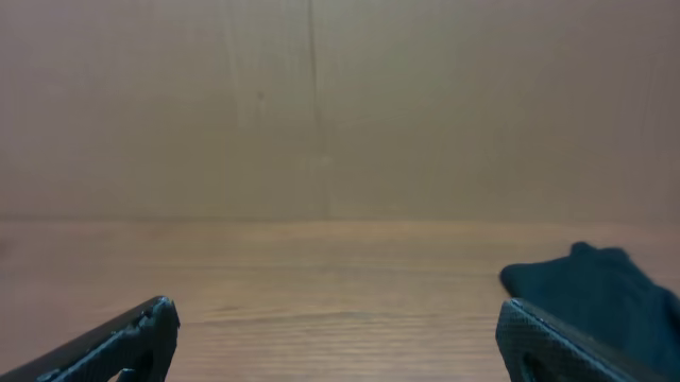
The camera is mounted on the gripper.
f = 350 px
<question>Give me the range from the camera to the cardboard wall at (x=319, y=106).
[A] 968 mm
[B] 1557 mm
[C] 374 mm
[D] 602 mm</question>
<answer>D</answer>
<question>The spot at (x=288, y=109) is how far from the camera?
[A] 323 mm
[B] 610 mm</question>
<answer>B</answer>
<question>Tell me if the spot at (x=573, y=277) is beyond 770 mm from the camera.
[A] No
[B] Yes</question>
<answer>A</answer>
